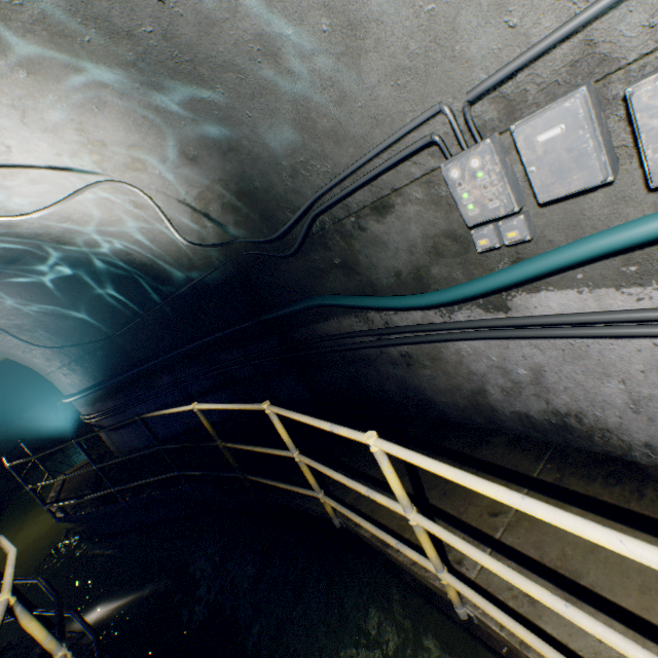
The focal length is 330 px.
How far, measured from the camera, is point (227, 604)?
3.81 meters

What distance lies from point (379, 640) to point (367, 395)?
2.20 m

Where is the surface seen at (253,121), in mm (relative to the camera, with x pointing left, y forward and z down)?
(525, 2287, -1440)

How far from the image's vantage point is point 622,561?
68.8 inches

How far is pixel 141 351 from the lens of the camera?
5.62 m

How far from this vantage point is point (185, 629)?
3.76 m

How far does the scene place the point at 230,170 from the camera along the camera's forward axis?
2793mm

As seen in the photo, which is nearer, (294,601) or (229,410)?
(294,601)

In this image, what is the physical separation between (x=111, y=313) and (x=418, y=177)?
5107 millimetres

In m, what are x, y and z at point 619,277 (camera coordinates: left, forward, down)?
(-1.50, 1.70, -0.27)

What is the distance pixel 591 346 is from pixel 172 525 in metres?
6.11

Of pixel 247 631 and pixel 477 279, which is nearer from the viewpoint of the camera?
pixel 477 279

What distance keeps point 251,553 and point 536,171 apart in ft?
16.5

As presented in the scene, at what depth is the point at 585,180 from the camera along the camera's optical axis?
1.45 metres

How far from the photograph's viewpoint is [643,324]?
1697 mm

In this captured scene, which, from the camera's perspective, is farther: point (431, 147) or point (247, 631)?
point (247, 631)

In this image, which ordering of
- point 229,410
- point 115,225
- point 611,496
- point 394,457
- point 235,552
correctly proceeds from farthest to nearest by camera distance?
1. point 229,410
2. point 235,552
3. point 115,225
4. point 394,457
5. point 611,496

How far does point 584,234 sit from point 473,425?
6.59 ft

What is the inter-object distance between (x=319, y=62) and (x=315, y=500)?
344 cm

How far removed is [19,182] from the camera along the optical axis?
2877mm

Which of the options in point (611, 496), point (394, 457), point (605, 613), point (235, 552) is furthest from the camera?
point (235, 552)

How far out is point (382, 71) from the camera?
1711mm

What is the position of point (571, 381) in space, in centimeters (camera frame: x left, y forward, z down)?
(-163, 221, 36)
